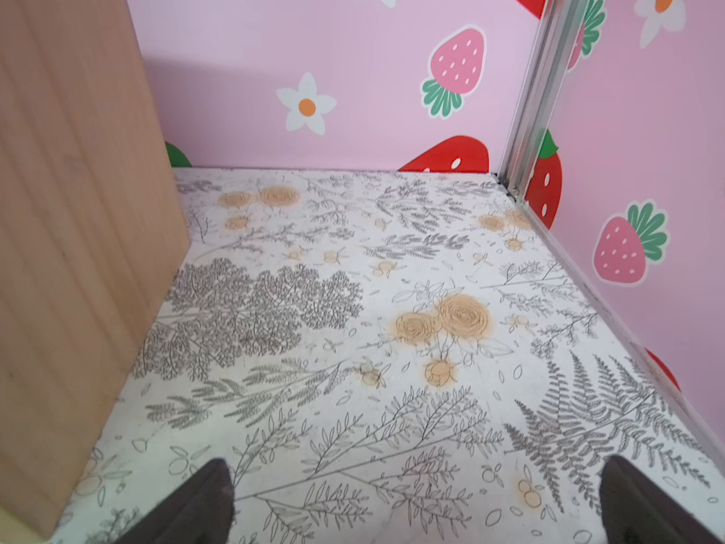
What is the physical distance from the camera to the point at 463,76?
0.439 metres

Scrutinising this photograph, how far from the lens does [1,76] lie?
0.156m

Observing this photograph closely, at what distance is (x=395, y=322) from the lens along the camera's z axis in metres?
0.278

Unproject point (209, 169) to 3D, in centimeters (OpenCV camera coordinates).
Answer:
(-15.9, -10.3, 43.1)

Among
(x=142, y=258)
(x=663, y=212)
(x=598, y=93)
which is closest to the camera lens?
(x=142, y=258)

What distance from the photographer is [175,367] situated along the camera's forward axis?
0.245 m

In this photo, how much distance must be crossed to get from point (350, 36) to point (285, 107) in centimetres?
10.2

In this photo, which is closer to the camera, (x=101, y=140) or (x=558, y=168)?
(x=101, y=140)

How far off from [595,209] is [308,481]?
0.370m

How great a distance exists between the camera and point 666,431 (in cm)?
21.5

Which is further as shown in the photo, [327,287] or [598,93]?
[598,93]

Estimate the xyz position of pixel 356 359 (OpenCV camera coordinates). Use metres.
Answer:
(-0.002, 0.054, 0.253)

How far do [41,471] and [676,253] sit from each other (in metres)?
0.414

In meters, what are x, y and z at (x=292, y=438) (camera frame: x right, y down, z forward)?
(-0.036, 0.084, 0.213)

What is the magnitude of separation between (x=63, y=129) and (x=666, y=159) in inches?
15.86

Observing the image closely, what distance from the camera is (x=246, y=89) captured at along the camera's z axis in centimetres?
42.8

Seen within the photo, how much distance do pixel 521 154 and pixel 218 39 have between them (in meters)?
0.377

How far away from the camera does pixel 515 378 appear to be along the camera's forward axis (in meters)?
0.243

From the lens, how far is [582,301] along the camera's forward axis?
304mm

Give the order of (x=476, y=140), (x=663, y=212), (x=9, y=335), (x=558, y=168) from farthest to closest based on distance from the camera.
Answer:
1. (x=476, y=140)
2. (x=558, y=168)
3. (x=663, y=212)
4. (x=9, y=335)

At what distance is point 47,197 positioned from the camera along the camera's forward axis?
7.08 inches

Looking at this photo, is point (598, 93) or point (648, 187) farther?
point (598, 93)

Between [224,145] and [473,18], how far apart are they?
12.34 inches
